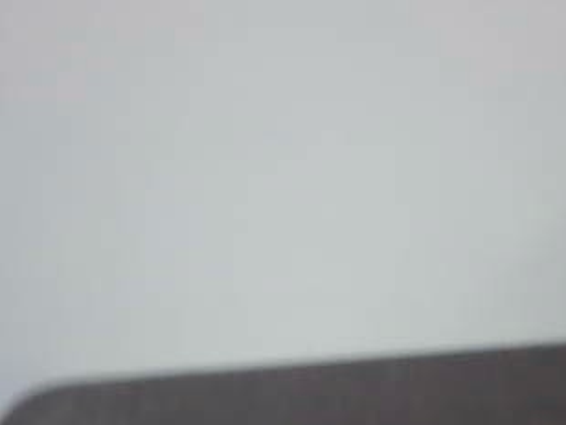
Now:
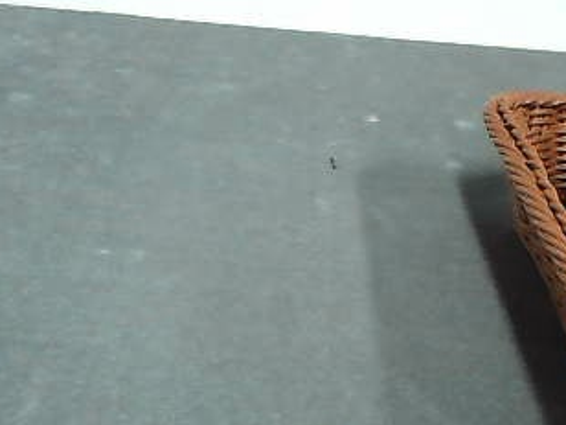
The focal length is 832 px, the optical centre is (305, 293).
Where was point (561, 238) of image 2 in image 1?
out of view
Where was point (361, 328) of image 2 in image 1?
out of view
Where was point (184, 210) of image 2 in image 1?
out of view
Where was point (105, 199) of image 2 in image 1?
out of view
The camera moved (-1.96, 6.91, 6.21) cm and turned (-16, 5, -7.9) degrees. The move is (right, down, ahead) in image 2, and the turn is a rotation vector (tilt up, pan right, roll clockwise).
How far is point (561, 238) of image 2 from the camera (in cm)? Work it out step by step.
Match in image 1: out of view, so can't triangulate
Estimated depth ≈ 31.9 cm
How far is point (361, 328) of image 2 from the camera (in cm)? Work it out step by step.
Match in image 1: out of view, so can't triangulate
Estimated depth ≈ 35.9 cm
